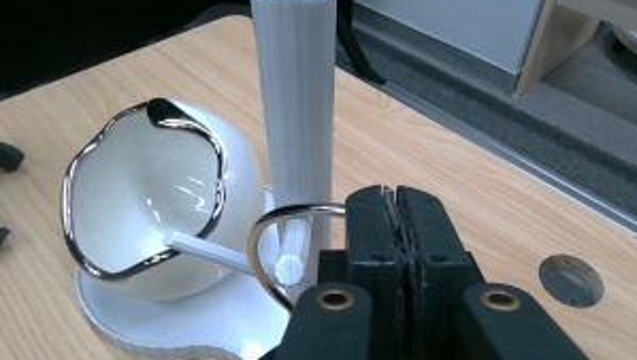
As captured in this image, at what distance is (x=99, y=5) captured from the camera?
1337 mm

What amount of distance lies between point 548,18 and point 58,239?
140.8cm

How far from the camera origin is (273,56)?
0.12 meters

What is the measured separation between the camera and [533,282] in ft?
1.14

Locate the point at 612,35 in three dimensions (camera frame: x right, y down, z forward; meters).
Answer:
(1.189, -0.587, 1.807)

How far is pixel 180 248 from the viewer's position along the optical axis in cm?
17.9

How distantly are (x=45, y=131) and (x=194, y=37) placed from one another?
0.22 m

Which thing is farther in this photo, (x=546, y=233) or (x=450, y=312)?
(x=546, y=233)

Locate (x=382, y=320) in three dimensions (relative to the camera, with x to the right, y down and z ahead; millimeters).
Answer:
(11, 25, 81)

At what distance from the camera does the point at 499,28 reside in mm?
1449

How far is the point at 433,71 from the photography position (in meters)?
1.66

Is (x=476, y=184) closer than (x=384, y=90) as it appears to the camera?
Yes

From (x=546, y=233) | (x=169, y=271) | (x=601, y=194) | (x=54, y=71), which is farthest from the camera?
(x=54, y=71)

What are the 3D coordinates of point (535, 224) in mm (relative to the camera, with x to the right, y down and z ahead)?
(189, 39, 389)

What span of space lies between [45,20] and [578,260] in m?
1.36

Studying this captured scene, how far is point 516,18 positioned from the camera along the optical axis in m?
1.39

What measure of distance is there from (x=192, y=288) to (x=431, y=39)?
1544 mm

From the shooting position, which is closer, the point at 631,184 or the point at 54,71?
the point at 631,184

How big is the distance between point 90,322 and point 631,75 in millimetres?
1875

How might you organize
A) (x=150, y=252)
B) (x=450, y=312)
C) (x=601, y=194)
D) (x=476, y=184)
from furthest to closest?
(x=601, y=194)
(x=476, y=184)
(x=150, y=252)
(x=450, y=312)

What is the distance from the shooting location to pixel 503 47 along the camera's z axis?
147.3cm

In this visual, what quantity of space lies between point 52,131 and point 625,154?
144.0cm

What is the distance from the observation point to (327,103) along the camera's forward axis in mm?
127
